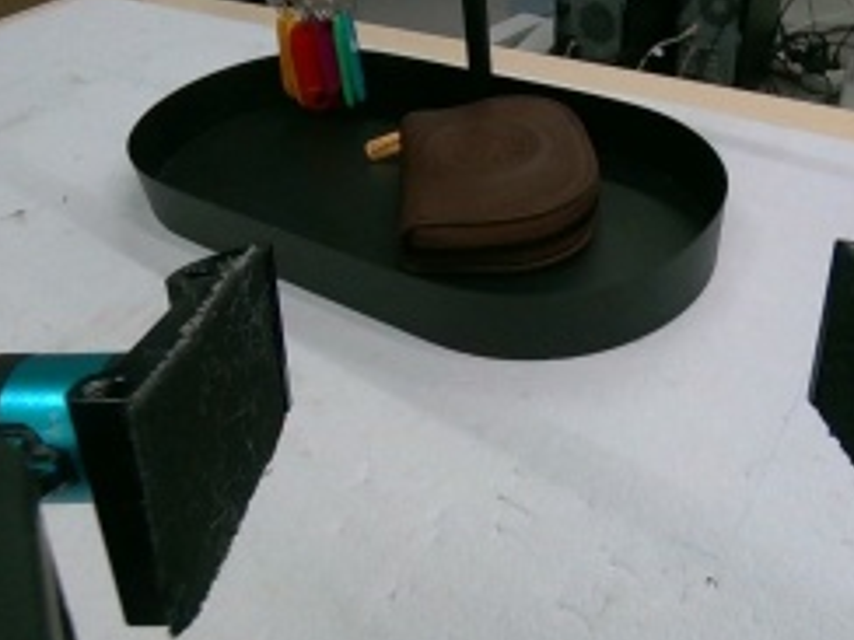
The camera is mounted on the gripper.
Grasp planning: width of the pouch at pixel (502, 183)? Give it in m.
approximately 0.081 meters
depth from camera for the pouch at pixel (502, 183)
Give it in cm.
approximately 30.9 centimeters
